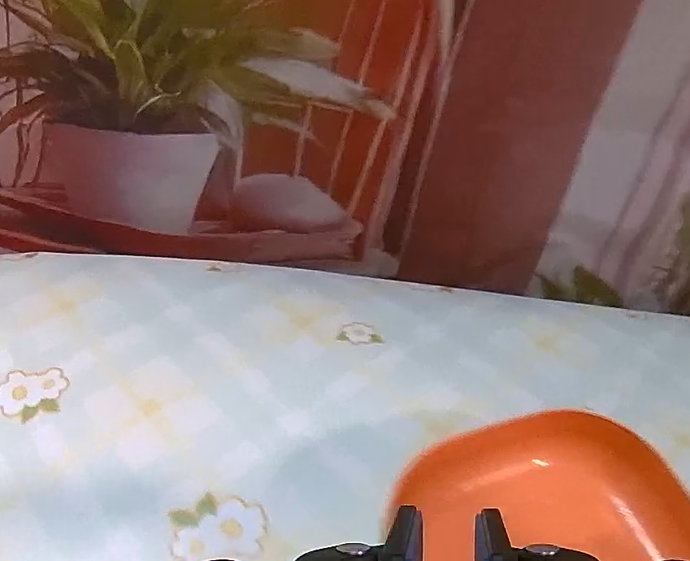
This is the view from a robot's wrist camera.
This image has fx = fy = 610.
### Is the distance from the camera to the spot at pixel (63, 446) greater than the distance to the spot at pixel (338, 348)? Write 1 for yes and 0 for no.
0

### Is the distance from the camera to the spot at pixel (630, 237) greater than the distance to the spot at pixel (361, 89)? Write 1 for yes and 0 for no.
1

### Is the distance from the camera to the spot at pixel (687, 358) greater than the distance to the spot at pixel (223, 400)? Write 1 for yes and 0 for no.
1

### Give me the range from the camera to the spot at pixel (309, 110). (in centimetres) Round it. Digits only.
39

